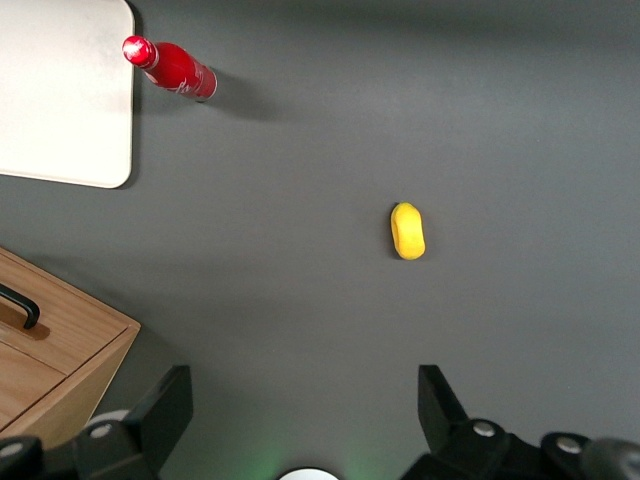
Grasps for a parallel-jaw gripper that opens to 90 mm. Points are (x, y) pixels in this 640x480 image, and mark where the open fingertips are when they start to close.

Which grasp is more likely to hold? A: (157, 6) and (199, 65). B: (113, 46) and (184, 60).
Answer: B

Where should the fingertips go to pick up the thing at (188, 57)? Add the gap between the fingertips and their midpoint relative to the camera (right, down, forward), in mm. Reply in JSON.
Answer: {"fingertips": [[147, 85], [168, 40]], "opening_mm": 51, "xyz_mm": [-174, -185, 398]}

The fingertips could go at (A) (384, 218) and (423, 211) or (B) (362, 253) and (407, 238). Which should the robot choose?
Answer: A

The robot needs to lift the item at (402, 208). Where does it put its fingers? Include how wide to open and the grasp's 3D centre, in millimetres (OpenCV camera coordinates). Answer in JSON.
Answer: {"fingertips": [[385, 234], [424, 226]], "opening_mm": 59, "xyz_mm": [120, -15, 574]}

